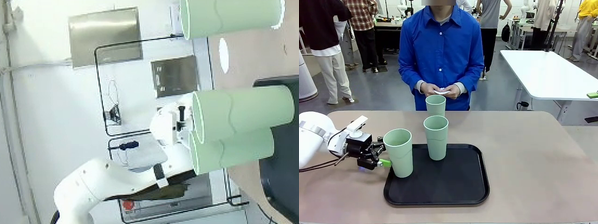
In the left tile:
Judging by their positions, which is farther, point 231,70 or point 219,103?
point 231,70

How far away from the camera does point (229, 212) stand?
444.4cm

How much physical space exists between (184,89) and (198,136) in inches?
149.37

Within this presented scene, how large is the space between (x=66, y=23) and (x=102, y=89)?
0.862m

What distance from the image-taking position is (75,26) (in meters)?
4.337

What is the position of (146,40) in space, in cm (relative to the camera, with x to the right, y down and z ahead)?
(-4.6, -80.3, 439.5)

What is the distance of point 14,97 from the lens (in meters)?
4.325

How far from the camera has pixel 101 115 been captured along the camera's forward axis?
4.368 m

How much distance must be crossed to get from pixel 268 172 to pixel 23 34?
13.309 ft

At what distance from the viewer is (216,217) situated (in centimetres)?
443.6

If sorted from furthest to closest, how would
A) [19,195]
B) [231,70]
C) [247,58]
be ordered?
[19,195], [231,70], [247,58]

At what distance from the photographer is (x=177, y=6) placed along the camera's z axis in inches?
172.87

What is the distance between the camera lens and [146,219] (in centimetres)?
443.5

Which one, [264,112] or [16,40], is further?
[16,40]

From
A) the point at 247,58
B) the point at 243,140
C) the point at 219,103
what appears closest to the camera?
the point at 219,103

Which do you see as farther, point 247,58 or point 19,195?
point 19,195

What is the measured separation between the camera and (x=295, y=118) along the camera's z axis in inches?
24.04

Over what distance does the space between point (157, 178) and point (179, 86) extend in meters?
3.429

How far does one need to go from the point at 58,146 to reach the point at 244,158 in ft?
12.552

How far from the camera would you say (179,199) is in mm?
4455

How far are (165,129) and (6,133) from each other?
3496 millimetres

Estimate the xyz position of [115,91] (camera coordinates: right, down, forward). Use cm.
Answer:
(-38.4, -23.0, 437.0)

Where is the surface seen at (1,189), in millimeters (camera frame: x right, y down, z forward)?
(-1488, 712, 3676)
